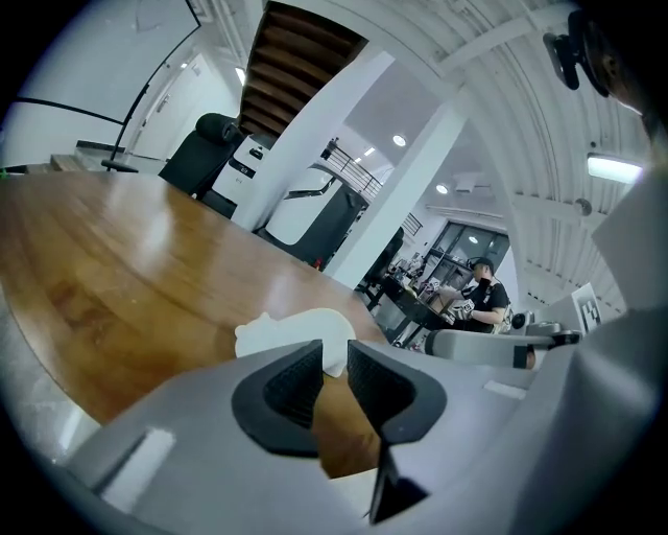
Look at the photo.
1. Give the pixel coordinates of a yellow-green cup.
no yellow-green cup visible
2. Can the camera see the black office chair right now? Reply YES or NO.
YES
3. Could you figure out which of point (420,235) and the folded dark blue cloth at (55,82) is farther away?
not in the image
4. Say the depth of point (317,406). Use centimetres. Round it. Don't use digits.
fifteen centimetres
